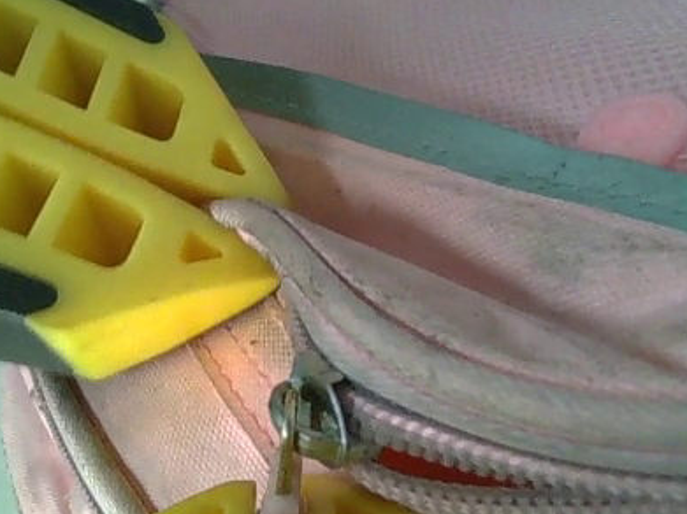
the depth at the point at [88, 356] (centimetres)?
9.7 cm.

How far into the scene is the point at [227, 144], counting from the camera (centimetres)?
10.8 cm.

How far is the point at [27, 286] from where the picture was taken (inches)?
3.4 in.

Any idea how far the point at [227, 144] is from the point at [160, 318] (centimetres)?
2.9 cm.

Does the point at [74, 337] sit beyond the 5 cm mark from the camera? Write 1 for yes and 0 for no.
1

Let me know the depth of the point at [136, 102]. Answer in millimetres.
109 mm.

